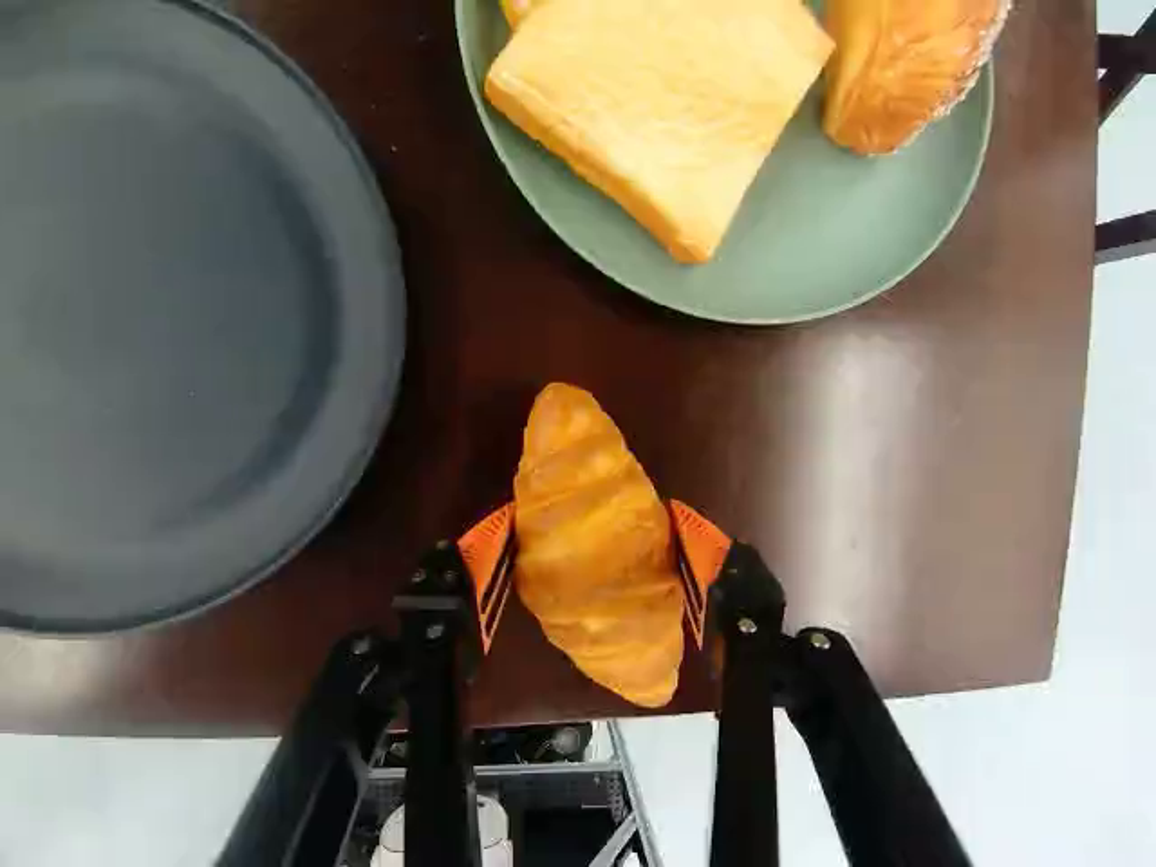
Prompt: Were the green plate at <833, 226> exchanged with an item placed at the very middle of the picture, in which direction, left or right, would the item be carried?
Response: right

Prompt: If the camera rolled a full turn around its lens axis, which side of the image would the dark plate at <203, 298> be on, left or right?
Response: left

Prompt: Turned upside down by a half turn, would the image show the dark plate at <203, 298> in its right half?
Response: yes

